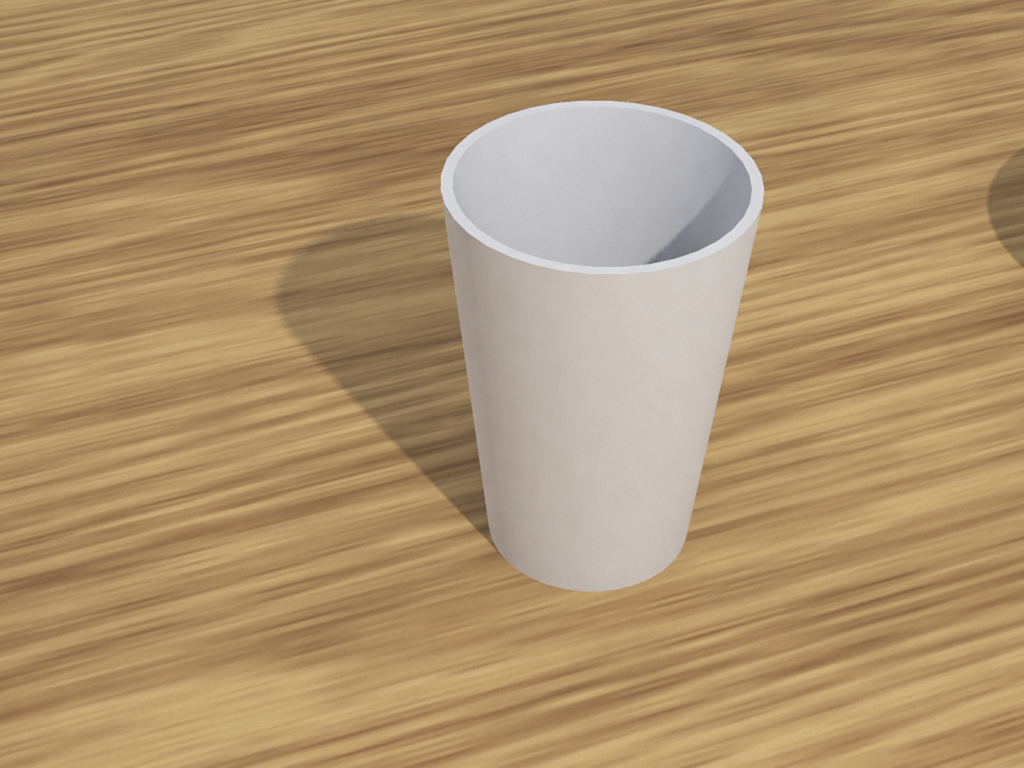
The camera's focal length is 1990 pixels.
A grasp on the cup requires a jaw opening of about 7.0 centimetres.
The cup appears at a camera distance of 48.5 centimetres.
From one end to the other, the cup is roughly 13.1 centimetres.
